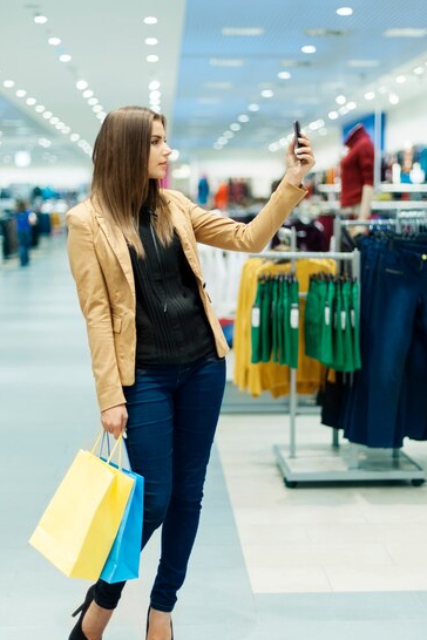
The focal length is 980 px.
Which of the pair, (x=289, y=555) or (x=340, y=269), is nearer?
(x=289, y=555)

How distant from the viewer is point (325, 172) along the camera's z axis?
1912 cm

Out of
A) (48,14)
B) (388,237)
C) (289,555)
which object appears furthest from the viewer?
(48,14)

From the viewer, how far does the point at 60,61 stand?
51.6ft

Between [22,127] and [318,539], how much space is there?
27.8 meters

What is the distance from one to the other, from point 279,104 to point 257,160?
18345 millimetres

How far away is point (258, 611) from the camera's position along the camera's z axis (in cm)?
317

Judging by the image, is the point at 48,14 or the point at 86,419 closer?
the point at 86,419

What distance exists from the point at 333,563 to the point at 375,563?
156 mm

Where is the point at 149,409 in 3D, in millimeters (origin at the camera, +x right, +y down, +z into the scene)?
(-168, 235, 2574)

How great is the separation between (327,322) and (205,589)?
1.44 metres

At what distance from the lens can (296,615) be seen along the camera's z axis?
3136mm

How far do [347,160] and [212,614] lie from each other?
5127mm

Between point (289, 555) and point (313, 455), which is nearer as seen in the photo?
point (289, 555)

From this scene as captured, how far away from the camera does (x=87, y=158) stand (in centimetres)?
5046

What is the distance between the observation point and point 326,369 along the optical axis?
4.68 m

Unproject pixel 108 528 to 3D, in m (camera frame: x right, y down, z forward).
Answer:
(-0.27, 0.54, 2.52)

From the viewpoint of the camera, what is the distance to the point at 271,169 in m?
41.2

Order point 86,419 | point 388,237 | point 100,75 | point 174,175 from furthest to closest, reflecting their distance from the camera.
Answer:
point 174,175 → point 100,75 → point 86,419 → point 388,237

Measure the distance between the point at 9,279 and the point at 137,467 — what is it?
13995mm

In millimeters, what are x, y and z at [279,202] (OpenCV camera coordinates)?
(178, -317, 2645)

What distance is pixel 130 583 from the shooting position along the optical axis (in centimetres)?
342

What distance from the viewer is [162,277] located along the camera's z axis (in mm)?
2609
